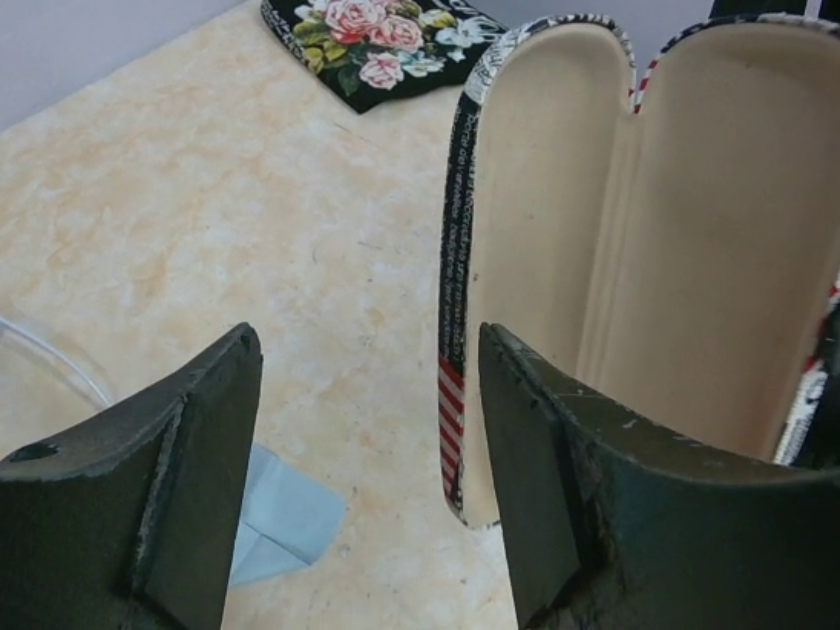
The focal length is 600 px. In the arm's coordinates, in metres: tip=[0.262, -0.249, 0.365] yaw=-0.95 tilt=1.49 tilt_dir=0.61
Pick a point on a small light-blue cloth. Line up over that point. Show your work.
Small light-blue cloth: at (292, 515)
Going straight down, the gripper lands at: (346, 568)
Offset right in the picture ≈ -0.042 m
Offset up in the picture ≈ 0.035 m
Picture right, in the arm's axes = (cos(yaw), sin(yaw)) = (cos(-0.95), sin(-0.95)) = (0.582, -0.813)
Picture up, in the arm's axes = (-sin(yaw), cos(yaw)) = (0.813, 0.582)
Move = offset right × picture right + offset up × picture up = -0.042 × (0.582, -0.813) + 0.035 × (0.813, 0.582) = (0.004, 0.055) m
Target = tip + move = (0.262, -0.249) + (0.004, 0.055) = (0.266, -0.194) m
Distance to move = √(0.004² + 0.055²) = 0.055 m
Already lined up (within 0.02 m)? 0.055 ≥ 0.02, so no
